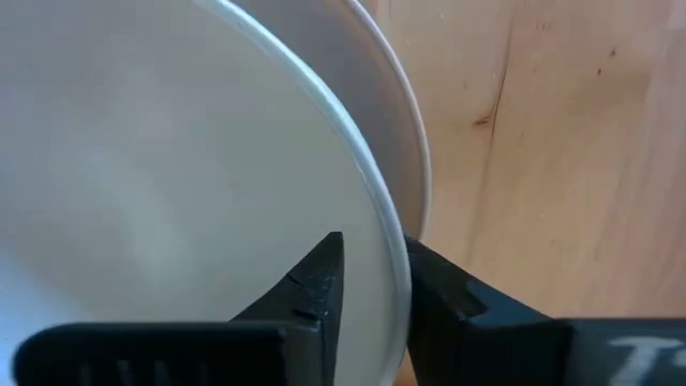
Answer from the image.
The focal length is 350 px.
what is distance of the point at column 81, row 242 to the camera Approx. 6.2 inches
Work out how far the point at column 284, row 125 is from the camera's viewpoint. Approx. 4.9 inches
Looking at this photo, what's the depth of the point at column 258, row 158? Approx. 5.2 inches
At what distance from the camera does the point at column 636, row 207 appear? Approx. 5.0 inches
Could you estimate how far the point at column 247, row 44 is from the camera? Approx. 4.7 inches
